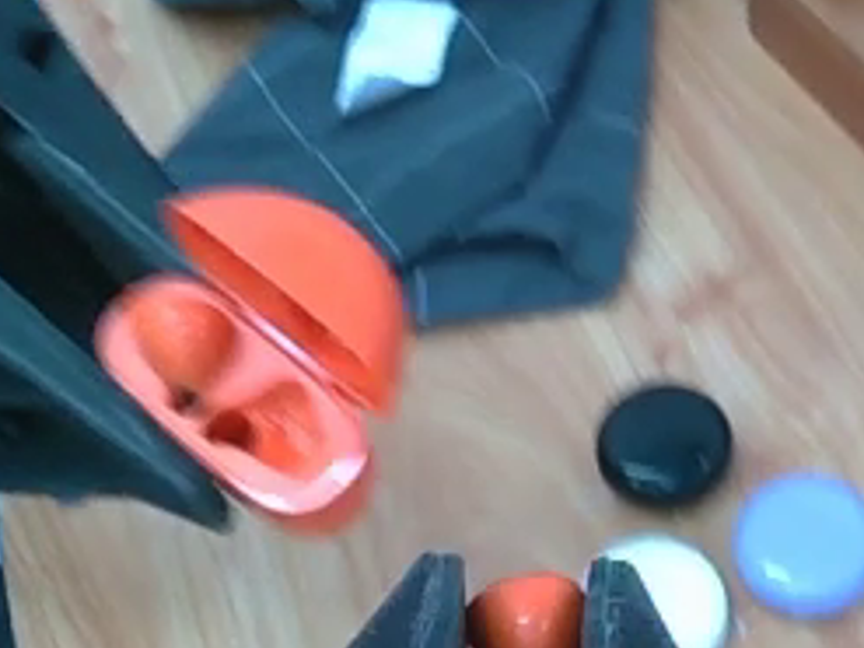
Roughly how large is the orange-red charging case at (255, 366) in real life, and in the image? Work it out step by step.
Real size ≈ 4.4 cm
Opposite edges: (200, 465), (339, 218)
Apparent size = √((339 - 200)² + (465 - 218)²) = 283 px
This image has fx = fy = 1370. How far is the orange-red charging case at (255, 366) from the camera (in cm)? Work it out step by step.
Distance from the camera = focal length × real size / apparent size = 1370 × 4.4 / 283 = 21.3 cm
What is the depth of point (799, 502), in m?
0.458
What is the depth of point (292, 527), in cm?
20.9
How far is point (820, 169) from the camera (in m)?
0.564
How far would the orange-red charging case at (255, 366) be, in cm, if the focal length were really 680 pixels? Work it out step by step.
Distance from the camera = focal length × real size / apparent size = 680 × 4.4 / 283 = 10.6 cm
